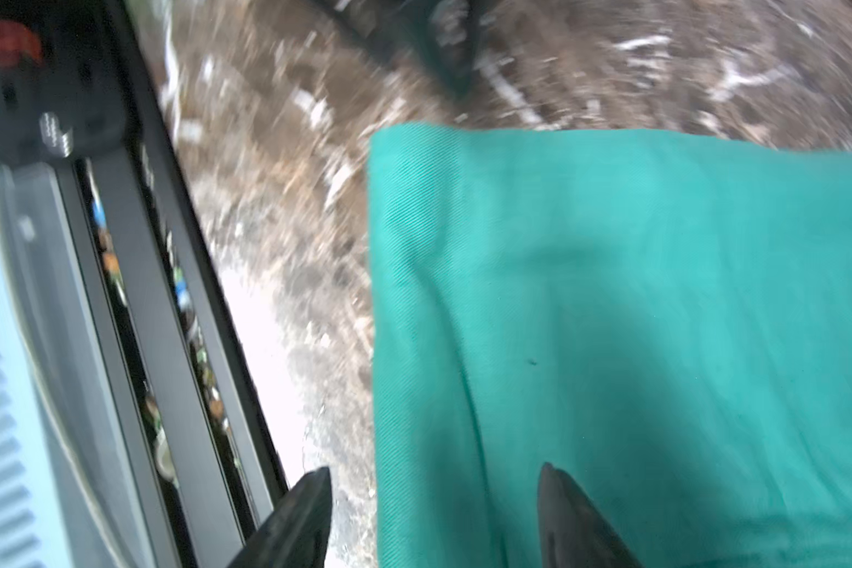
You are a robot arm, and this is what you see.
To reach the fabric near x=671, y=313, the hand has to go right.
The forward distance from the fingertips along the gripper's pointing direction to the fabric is 11.0 cm.
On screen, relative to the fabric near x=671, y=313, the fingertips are lower.
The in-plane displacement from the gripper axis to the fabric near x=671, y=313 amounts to 13.1 cm right and 2.2 cm down.
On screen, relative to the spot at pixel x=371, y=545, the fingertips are higher.
